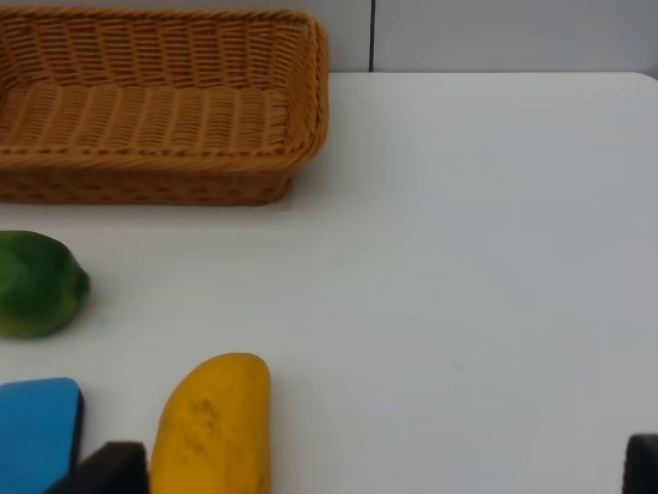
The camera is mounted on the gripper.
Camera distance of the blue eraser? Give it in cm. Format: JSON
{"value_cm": 40.1}

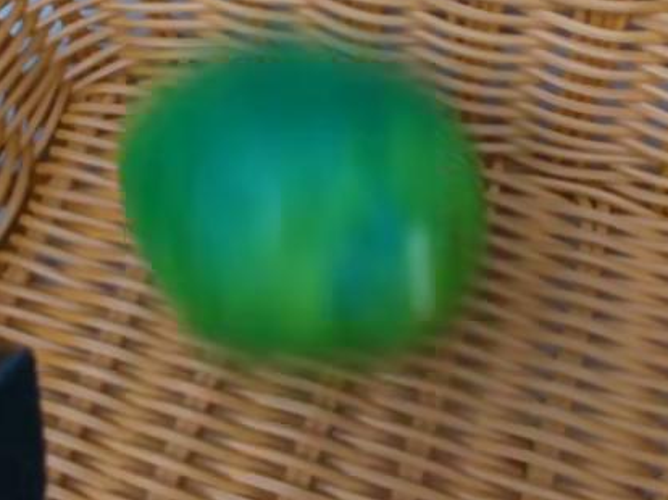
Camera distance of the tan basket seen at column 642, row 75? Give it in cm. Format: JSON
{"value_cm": 20.1}

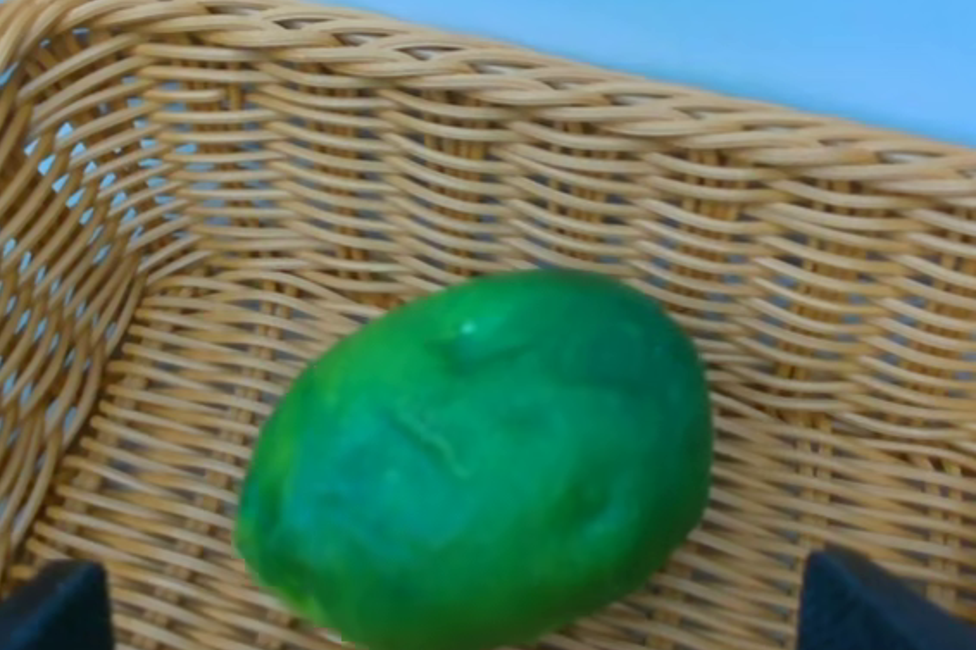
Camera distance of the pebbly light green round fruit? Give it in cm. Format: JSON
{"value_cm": 15.8}

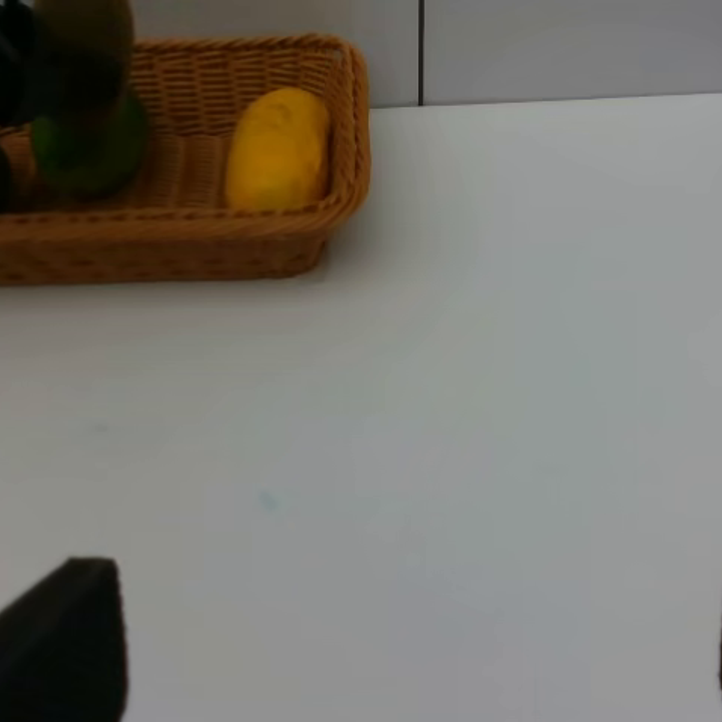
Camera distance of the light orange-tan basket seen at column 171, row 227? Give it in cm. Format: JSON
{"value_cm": 47.2}

